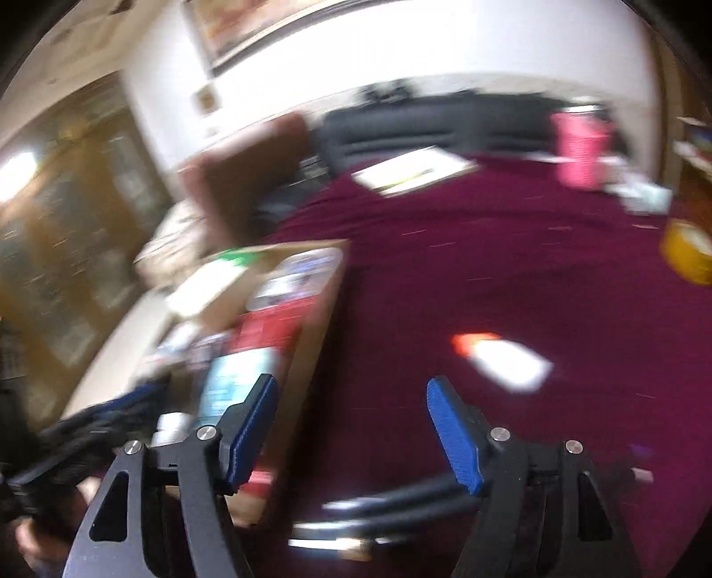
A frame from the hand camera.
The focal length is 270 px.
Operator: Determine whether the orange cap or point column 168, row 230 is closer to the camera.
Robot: orange cap
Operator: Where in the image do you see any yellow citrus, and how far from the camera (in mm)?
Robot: Not found.
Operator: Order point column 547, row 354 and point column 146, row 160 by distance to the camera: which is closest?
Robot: point column 547, row 354
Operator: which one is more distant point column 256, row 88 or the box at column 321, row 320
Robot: point column 256, row 88
